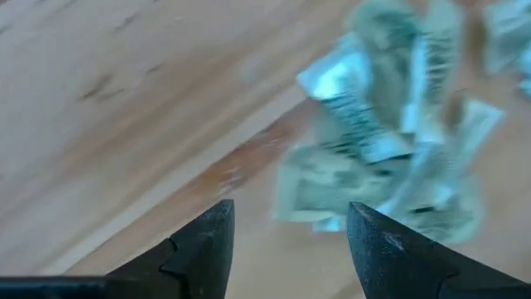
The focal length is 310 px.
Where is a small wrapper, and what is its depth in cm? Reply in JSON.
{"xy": [335, 81], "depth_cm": 13.2}
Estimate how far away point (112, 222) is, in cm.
13.0
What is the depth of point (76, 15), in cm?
10.8
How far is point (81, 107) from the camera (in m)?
0.12
